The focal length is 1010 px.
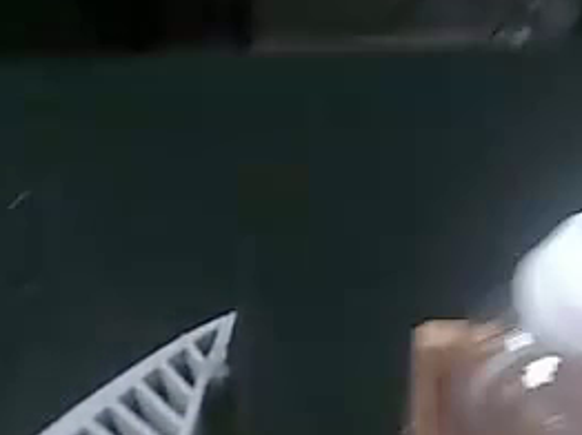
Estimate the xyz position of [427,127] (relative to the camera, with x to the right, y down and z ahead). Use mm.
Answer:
(51, -33, 370)

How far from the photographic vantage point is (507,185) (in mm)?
353

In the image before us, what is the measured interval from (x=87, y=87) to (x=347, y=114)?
0.324 ft

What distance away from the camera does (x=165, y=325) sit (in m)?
0.321

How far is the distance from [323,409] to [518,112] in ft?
0.467

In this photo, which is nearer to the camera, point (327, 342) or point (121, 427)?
point (121, 427)

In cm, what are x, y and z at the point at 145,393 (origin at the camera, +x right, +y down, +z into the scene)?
(-1.5, 1.8, 10.8)

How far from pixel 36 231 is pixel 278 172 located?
0.275 ft

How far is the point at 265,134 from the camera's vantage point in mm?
368

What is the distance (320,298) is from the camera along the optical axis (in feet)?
1.066

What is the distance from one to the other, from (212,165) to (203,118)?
2.3cm

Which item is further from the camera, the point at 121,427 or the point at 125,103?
the point at 125,103

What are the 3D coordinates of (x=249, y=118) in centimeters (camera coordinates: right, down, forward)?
(-1.5, -3.7, 37.3)

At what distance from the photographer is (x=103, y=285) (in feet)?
1.086

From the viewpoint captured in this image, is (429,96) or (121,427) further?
(429,96)

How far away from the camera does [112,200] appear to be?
351mm

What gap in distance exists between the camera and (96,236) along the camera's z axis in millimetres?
342

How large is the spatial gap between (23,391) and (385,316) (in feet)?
0.365

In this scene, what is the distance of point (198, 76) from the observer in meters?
0.386

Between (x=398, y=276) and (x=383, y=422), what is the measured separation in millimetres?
53

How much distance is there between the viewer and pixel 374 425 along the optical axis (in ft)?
0.977
